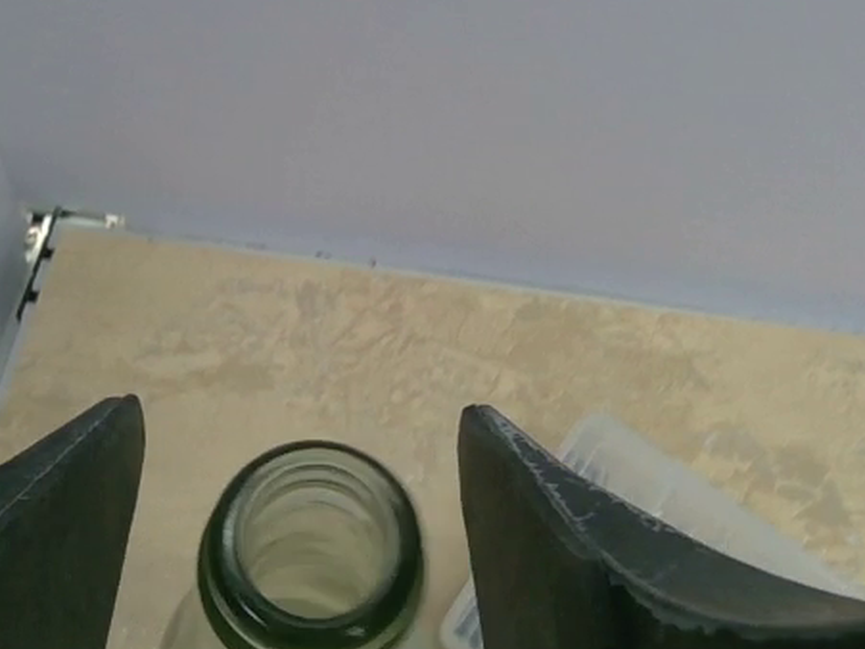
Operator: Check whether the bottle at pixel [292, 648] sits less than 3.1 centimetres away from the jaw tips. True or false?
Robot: False.
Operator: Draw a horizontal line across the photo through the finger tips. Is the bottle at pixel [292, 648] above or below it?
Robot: Below.
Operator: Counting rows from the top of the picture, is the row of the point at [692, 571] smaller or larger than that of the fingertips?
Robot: Larger.
